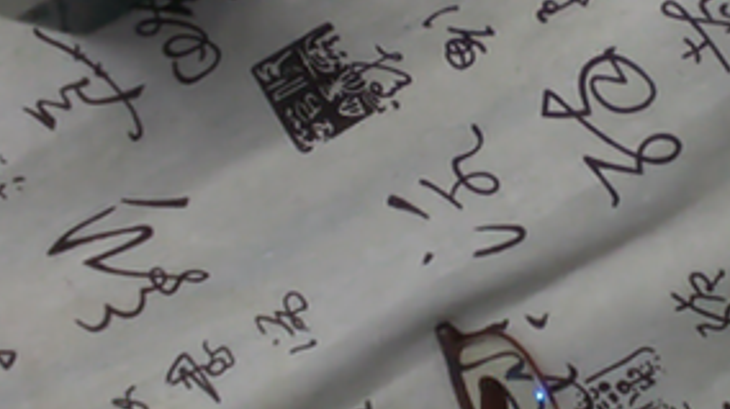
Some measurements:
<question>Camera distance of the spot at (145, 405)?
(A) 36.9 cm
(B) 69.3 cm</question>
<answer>(A)</answer>
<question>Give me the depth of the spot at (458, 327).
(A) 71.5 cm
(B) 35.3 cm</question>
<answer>(B)</answer>
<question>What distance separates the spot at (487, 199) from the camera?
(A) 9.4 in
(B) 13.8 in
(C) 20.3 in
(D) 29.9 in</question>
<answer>(B)</answer>
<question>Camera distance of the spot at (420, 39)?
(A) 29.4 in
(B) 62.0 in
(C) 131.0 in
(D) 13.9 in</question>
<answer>(D)</answer>
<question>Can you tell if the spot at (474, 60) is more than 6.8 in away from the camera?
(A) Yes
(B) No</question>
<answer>(A)</answer>
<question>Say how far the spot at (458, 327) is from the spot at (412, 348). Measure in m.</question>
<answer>0.015 m</answer>
